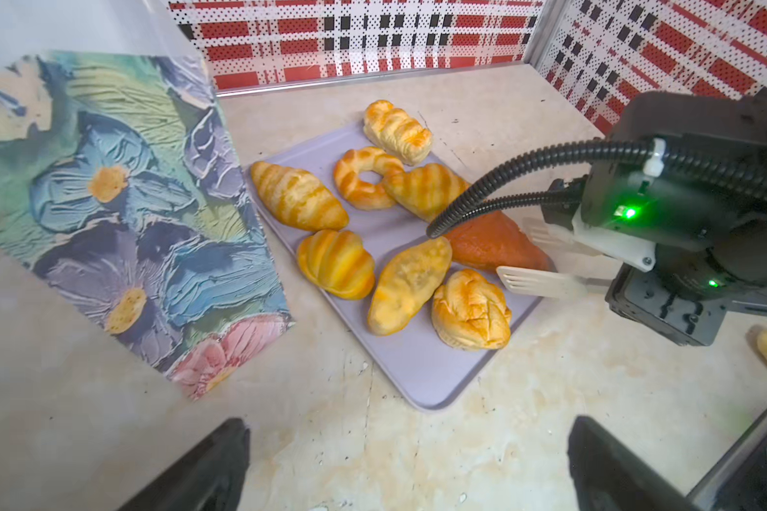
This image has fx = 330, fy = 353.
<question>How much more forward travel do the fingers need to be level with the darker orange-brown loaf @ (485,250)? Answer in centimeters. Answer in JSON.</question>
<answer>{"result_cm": 30.0}</answer>
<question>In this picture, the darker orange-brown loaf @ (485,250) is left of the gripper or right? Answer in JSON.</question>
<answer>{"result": "right"}</answer>
